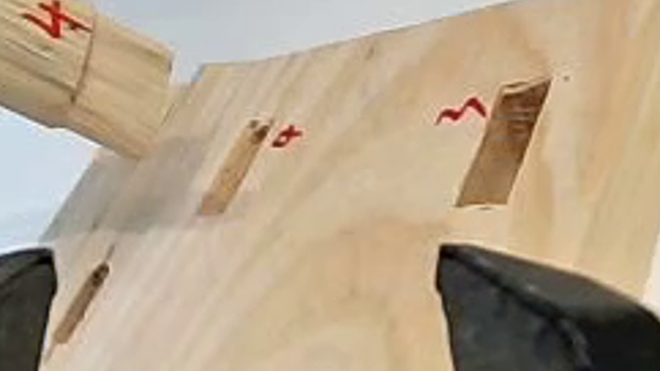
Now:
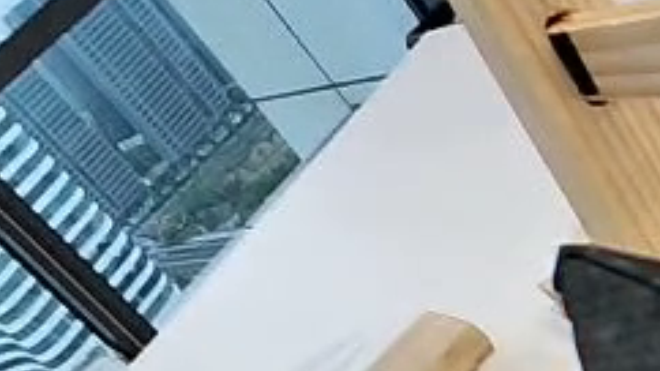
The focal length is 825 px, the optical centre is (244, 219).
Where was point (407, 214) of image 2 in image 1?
hidden
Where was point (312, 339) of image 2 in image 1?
out of view
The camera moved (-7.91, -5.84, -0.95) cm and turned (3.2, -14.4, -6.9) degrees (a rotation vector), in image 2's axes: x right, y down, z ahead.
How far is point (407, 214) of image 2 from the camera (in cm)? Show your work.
Match in image 1: hidden, so can't triangulate
Estimated depth ≈ 51.8 cm
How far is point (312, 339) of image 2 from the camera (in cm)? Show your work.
Match in image 1: out of view, so can't triangulate
Estimated depth ≈ 48.2 cm
